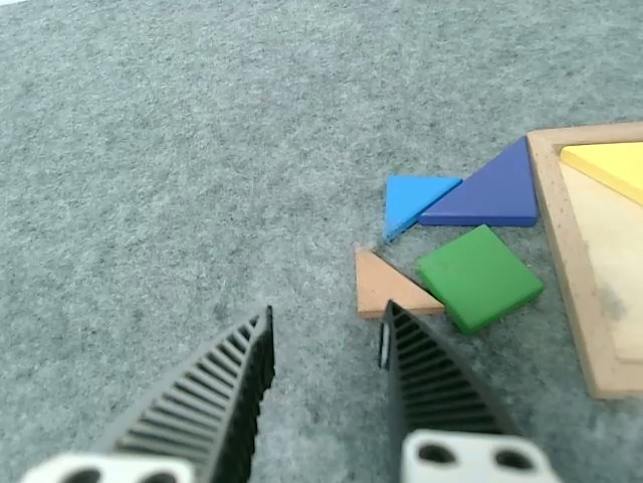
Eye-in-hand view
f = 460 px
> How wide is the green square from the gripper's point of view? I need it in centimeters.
3.3
